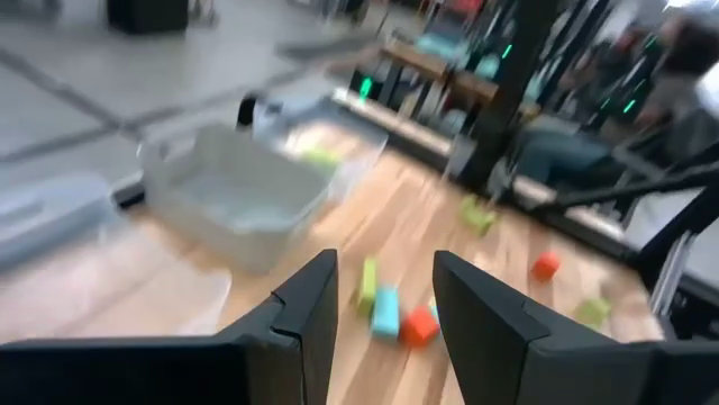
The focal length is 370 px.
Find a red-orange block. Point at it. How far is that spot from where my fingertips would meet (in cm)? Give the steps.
Where the fingertips would meet: at (395, 269), depth ~ 11.0 cm
Red-orange block: at (420, 326), depth ~ 39.2 cm
Forward = object depth - fingertip depth = 39.2 - 11.0 = 28.2 cm
Right of the fingertips ~ 5.3 cm
Down from the fingertips ~ 11.1 cm
Straight-line distance = sqrt(forward**2 + right**2 + down**2) = sqrt(28.2**2 + 5.3**2 + 11.1**2) = 30.8 cm
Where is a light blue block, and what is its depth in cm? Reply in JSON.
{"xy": [385, 315], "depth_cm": 40.8}
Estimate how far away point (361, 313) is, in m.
0.416
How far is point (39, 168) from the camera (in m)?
1.567
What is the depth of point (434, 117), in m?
2.758
